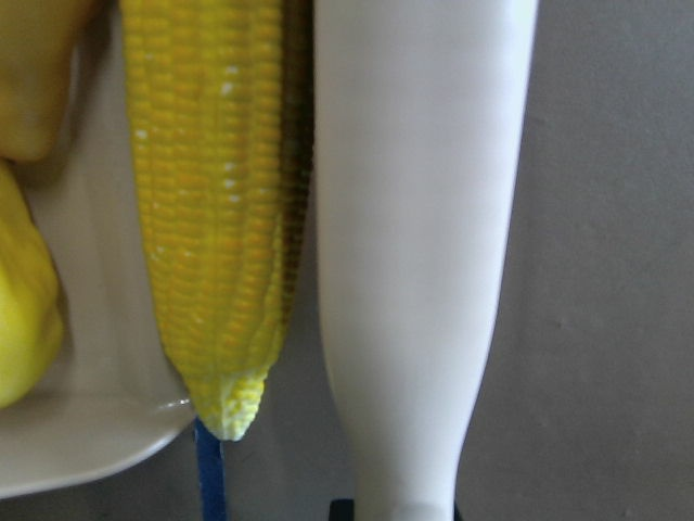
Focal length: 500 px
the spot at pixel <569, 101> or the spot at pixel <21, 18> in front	spot at pixel <21, 18>
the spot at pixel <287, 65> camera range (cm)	10
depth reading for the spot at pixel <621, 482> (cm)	20
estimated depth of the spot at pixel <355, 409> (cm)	10
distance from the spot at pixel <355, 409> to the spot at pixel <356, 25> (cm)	7
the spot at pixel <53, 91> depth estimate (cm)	14
